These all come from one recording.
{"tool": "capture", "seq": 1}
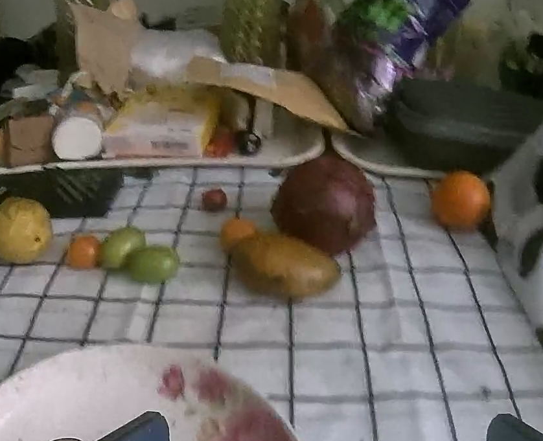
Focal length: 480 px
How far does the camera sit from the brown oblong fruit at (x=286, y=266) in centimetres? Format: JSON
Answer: {"value_cm": 32.1}
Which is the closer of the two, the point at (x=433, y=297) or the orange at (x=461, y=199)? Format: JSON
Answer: {"value": "point at (x=433, y=297)"}
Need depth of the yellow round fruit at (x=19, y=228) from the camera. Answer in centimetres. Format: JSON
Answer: {"value_cm": 34.3}
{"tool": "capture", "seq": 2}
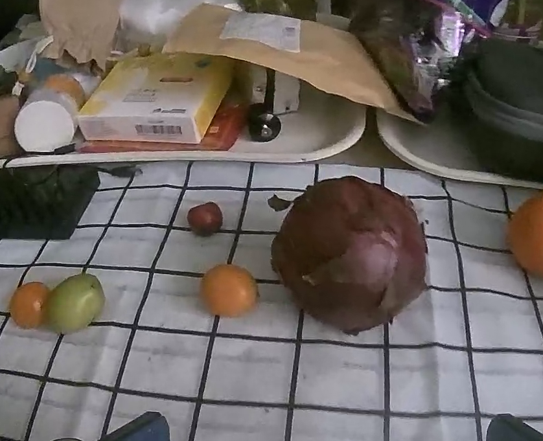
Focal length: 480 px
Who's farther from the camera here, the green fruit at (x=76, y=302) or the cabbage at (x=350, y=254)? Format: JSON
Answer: {"value": "green fruit"}
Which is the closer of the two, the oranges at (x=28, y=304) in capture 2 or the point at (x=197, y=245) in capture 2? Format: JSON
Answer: {"value": "oranges at (x=28, y=304) in capture 2"}
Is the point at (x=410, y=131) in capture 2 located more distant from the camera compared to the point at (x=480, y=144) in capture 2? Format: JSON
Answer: {"value": true}
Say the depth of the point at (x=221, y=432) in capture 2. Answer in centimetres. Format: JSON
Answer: {"value_cm": 21.4}
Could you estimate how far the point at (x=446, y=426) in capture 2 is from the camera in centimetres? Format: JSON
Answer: {"value_cm": 20.6}
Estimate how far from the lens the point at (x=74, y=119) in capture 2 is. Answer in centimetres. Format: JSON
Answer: {"value_cm": 37.1}
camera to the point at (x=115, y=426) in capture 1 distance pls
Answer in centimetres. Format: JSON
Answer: {"value_cm": 24.0}
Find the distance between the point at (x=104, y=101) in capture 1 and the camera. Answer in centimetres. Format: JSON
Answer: {"value_cm": 52.0}
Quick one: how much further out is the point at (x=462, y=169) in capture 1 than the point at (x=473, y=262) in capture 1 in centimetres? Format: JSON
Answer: {"value_cm": 7.6}
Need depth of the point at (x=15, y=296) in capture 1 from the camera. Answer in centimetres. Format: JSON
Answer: {"value_cm": 33.6}
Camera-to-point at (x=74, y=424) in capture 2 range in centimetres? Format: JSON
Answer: {"value_cm": 22.1}
